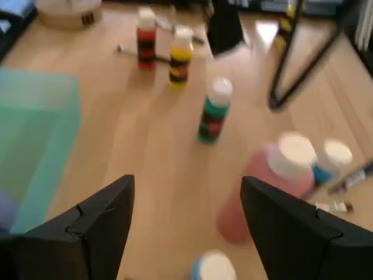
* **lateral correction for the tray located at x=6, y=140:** Left
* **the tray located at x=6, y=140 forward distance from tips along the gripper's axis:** 0.244 metres
